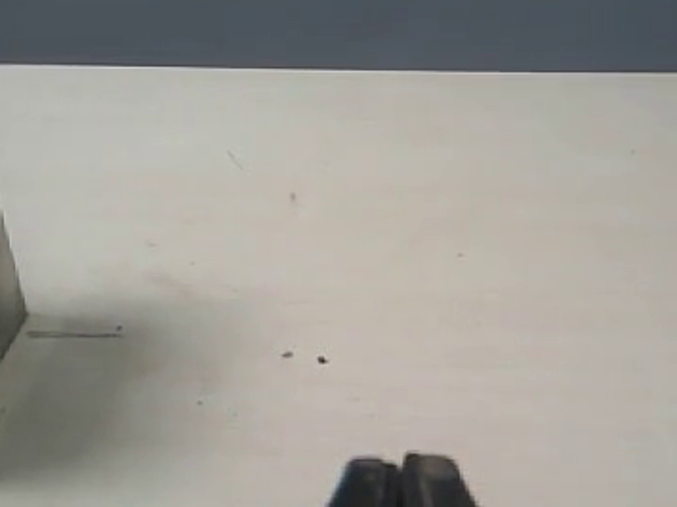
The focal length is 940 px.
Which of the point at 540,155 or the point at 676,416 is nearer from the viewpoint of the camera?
the point at 676,416

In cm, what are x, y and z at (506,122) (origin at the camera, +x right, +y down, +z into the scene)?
(10.6, -8.3, 59.2)

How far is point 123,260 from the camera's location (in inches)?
18.90

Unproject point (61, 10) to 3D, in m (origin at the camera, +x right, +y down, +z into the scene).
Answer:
(-0.274, -0.242, 0.973)

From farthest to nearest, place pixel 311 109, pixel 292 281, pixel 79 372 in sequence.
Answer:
pixel 311 109 → pixel 292 281 → pixel 79 372

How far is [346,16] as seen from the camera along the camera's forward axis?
0.929m

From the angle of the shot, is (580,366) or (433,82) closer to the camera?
(580,366)

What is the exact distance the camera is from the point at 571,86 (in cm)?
63.1

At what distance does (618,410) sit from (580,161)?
210 millimetres

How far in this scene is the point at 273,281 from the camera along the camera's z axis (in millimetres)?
460

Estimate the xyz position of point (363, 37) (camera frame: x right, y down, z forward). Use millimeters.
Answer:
(25, -215, 939)

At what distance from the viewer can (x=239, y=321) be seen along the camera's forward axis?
0.436 m

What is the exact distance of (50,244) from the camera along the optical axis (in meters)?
0.494

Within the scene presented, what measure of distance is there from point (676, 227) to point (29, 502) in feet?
1.104

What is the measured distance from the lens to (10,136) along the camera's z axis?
0.592m

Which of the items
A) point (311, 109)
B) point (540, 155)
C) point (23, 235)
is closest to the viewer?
point (23, 235)

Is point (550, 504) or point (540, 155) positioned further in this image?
point (540, 155)

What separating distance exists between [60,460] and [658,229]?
312 millimetres

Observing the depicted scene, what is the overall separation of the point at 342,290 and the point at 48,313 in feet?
0.445

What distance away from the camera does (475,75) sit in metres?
0.652

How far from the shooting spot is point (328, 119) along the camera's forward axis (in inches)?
23.66

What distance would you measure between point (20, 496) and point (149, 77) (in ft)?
1.206

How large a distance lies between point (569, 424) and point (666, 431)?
0.038 m
